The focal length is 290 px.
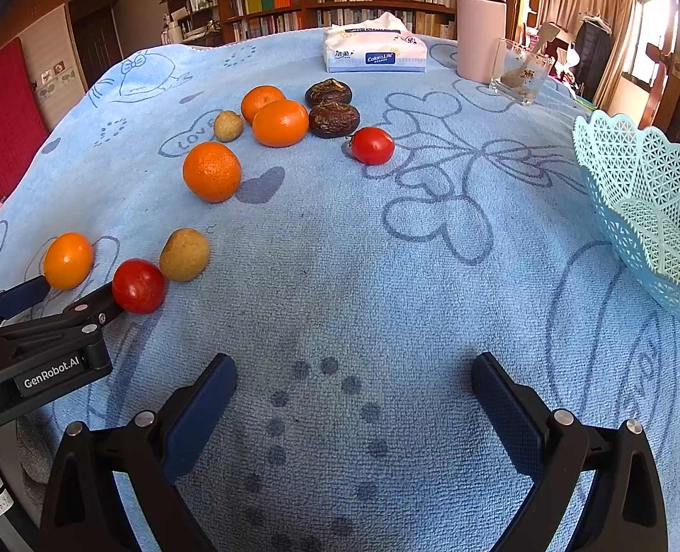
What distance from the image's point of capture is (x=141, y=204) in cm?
17.7

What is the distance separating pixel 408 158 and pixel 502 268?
3.92 inches

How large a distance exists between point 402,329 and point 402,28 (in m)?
0.39

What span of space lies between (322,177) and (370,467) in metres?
0.16

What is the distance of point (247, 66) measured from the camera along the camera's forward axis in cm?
33.9

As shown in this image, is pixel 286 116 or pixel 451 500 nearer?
pixel 451 500

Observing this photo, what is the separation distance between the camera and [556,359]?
0.333ft

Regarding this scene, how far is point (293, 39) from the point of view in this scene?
1.208ft

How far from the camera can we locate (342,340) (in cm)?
11.6

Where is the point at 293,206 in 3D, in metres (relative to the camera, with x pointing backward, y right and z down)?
(-0.163, -0.027, -0.040)

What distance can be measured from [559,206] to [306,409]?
0.20 meters

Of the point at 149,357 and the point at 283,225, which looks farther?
the point at 283,225

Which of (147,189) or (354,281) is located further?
(147,189)

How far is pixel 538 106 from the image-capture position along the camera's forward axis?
0.25 metres

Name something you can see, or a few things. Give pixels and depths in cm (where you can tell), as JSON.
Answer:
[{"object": "blue towel", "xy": [335, 269], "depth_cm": 13.7}, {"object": "aqua basket", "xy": [658, 221]}]

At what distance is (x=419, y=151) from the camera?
0.612ft

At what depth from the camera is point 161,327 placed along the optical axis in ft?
0.40

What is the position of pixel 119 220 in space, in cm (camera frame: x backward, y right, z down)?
(-17.0, -16.6, -4.1)
